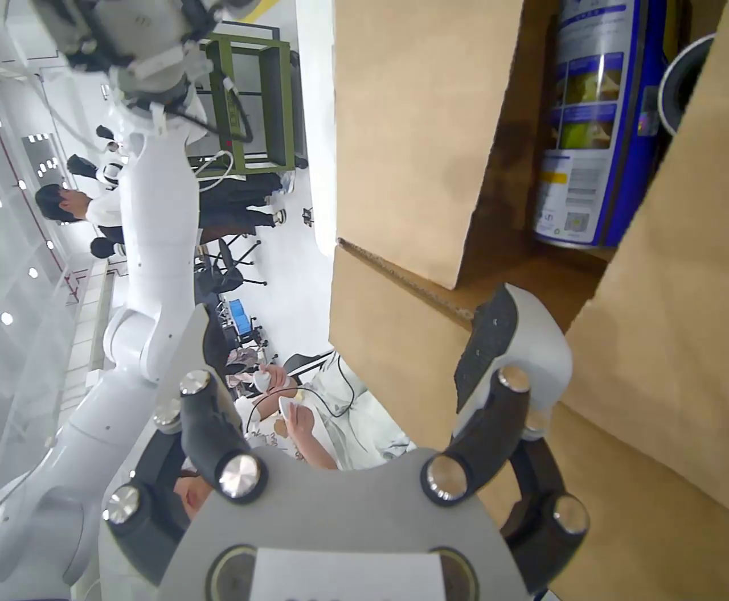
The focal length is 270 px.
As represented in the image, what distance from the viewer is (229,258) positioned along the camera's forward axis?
10.152 feet

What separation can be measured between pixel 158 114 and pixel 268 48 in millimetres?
1660

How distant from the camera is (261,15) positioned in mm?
1634

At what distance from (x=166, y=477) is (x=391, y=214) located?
0.592 ft

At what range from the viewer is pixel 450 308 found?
0.17 meters

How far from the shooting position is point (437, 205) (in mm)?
163

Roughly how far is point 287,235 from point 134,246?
2.20 m

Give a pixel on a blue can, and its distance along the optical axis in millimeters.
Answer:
(597, 125), 140 millimeters

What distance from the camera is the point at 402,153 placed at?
17.0cm

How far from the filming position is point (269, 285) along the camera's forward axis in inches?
127.71

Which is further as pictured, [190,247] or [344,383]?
[344,383]

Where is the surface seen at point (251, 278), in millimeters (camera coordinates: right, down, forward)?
(-1329, -177, 3536)

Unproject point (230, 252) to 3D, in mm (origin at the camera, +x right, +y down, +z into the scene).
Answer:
(-1419, -461, 3136)

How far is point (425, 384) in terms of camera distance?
19.6 centimetres

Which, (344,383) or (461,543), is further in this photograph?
(344,383)

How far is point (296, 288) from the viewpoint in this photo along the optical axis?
2592mm

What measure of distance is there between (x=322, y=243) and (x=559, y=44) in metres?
0.52

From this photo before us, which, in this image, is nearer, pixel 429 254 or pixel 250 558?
pixel 250 558

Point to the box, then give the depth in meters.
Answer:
(409, 113), 0.157 meters
